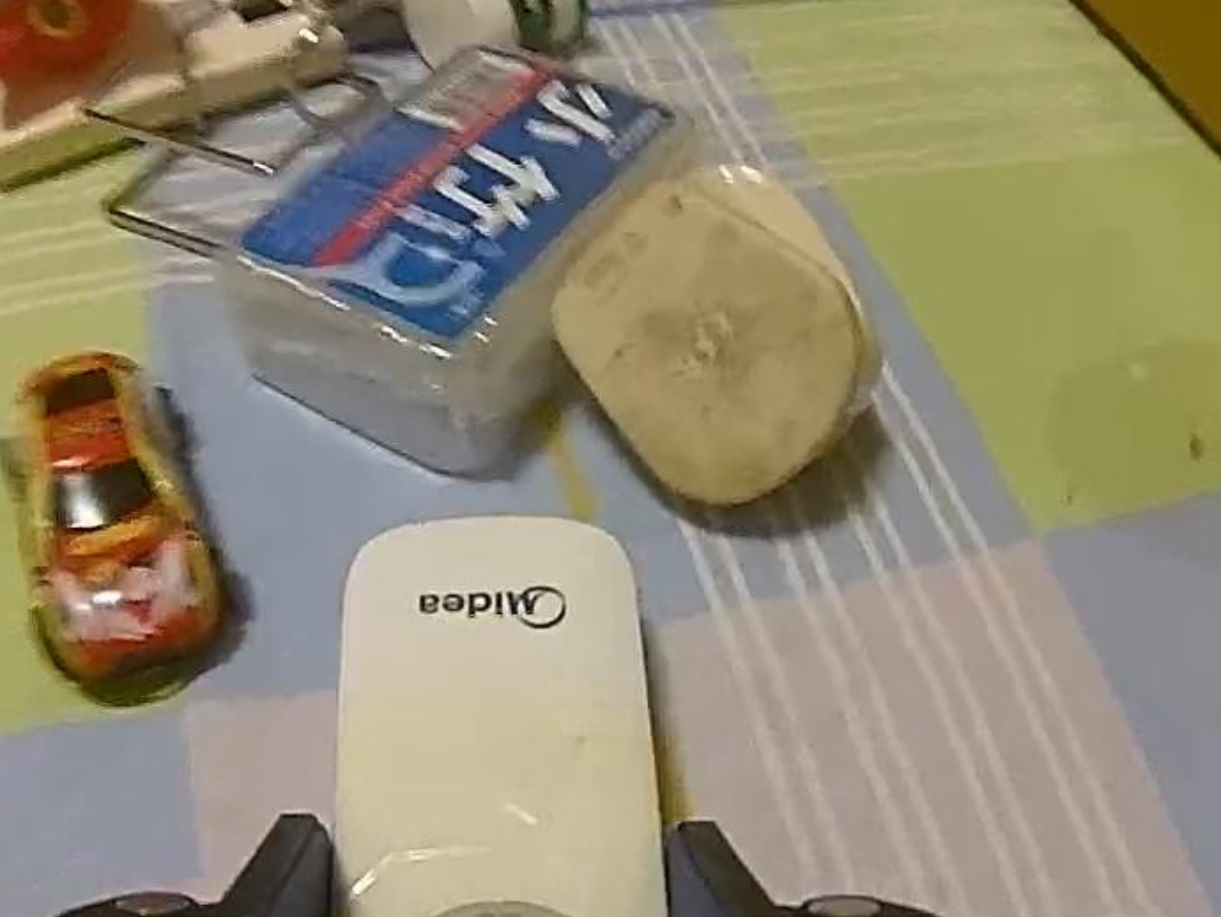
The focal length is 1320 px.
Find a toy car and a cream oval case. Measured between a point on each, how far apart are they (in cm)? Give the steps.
Toy car: pixel (115, 514), depth ≈ 19.9 cm
Cream oval case: pixel (714, 354), depth ≈ 20.4 cm
Offset in the image plane ≈ 9.6 cm
Depth offset = 20.4 - 19.9 = 0.5 cm
Distance = sqrt(offset in the image plane^2 + depth offset^2) = sqrt(9.6^2 + 0.5^2) = 9.6 cm
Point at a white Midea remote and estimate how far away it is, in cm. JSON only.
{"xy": [496, 806], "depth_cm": 15.7}
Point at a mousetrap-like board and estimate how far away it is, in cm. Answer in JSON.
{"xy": [183, 53], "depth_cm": 30.2}
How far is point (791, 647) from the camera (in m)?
0.20
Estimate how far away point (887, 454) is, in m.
0.23
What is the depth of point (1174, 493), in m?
0.22
